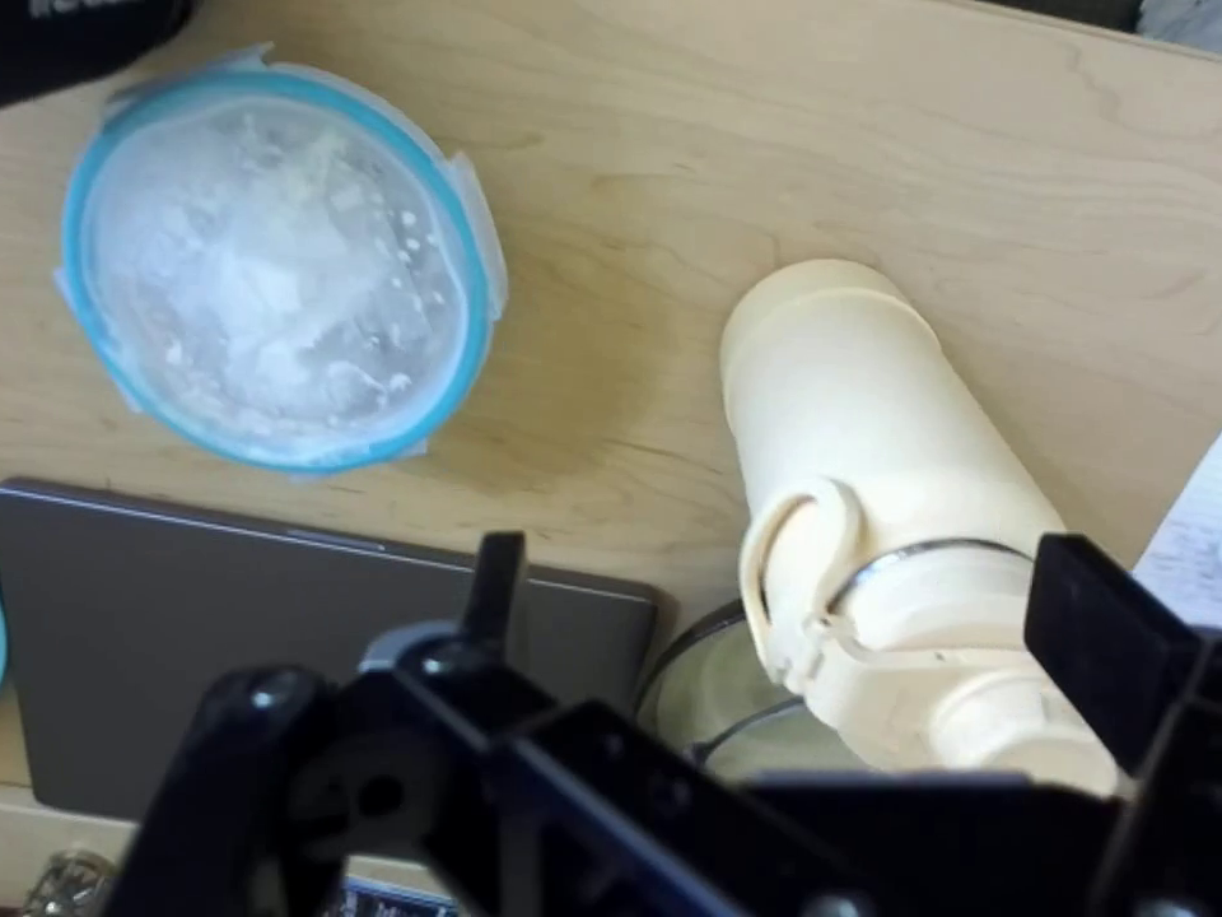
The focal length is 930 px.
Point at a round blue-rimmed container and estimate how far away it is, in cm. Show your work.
Pixel: (281, 269)
Endpoints: (77, 164), (480, 366)
Size in pixels = √((480 − 77)² + (366 − 164)²) = 451 px
Actual size ≈ 16.1 cm
Distance from the camera = focal length × actual size ÷ size in pixels = 930 × 16.1 ÷ 451 = 33.2 cm
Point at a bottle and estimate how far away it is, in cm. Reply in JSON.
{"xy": [859, 395], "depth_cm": 31.1}
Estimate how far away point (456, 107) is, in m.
0.399
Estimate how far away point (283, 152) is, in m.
0.336
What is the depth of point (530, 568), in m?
0.516
